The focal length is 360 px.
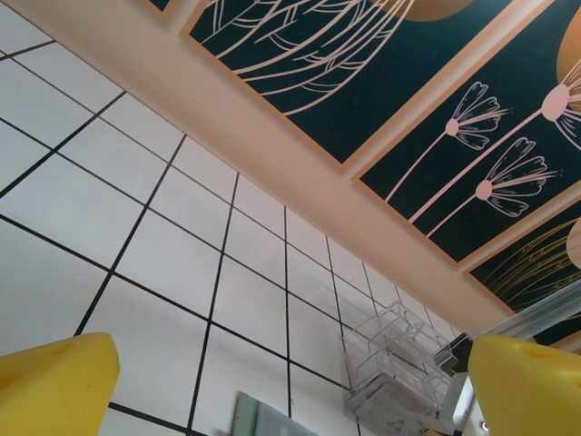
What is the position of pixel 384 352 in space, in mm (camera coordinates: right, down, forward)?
(140, 194, 523)

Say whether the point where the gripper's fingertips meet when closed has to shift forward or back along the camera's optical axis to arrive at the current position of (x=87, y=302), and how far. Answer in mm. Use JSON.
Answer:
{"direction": "forward", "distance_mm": 176}

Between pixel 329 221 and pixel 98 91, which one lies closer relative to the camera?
pixel 98 91

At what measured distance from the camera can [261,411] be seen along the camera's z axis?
0.304 m

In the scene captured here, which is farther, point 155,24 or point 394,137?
point 394,137

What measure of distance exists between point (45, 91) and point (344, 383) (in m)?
0.470

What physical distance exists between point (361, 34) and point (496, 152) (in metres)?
0.309

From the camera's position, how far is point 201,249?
39.8 centimetres

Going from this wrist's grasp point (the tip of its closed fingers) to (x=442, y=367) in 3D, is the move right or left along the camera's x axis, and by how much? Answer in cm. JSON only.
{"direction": "right", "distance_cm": 19.4}

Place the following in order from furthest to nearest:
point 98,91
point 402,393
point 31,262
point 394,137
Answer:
point 394,137 > point 98,91 > point 402,393 > point 31,262

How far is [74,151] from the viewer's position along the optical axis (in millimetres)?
362

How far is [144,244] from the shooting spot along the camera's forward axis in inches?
13.61

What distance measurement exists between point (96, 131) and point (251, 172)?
249mm

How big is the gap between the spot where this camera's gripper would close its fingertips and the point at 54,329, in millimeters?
222

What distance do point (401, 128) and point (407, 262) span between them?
290mm

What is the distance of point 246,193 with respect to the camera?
0.554 metres

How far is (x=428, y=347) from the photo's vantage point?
25.51 inches

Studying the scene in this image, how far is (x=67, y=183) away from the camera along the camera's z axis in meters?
0.330

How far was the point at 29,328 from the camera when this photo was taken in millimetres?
232

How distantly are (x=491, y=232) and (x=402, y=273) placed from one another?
0.627ft

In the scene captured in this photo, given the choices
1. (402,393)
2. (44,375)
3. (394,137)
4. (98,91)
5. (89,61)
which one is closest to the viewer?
(44,375)

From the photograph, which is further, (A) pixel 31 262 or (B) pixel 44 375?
(A) pixel 31 262

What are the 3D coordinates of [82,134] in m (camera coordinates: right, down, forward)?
(-0.224, -0.092, 0.386)

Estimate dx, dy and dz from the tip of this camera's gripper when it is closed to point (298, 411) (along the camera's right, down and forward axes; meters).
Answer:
(0.008, 0.149, 0.248)

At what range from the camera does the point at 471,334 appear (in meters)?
0.870

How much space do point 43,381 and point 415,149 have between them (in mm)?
611

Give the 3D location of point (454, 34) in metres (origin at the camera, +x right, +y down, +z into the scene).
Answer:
(0.234, -0.262, 0.502)
